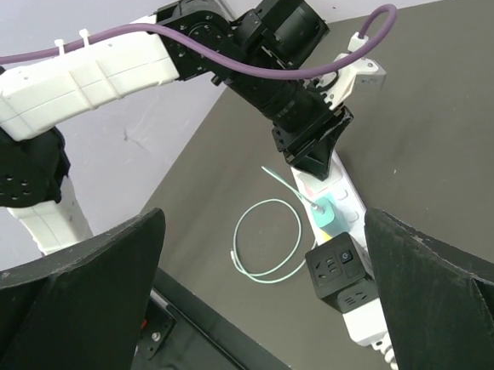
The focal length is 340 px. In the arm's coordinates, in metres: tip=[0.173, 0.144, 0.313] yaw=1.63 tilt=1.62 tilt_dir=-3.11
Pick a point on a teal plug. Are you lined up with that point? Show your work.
Teal plug: pixel (328, 217)
Where the gripper would land if lowered straight down: (427, 362)
Offset right in the image ≈ -0.057 m
Offset up in the image ≈ 0.157 m
Image right, in the arm's axes = (cos(yaw), sin(yaw)) = (cos(1.63), sin(1.63)) = (-0.059, 0.998)
Image up, in the arm's axes = (-sin(yaw), cos(yaw)) = (-0.998, -0.059)
Move = offset right * image right + offset up * image up = -0.057 * (-0.059, 0.998) + 0.157 * (-0.998, -0.059) = (-0.153, -0.066) m
New position = tip + move = (0.173, 0.144) + (-0.153, -0.066) = (0.020, 0.078) m
Distance to move = sqrt((-0.153)^2 + (-0.066)^2) = 0.167 m
Lined up (within 0.02 m)? 0.167 >= 0.02, so no
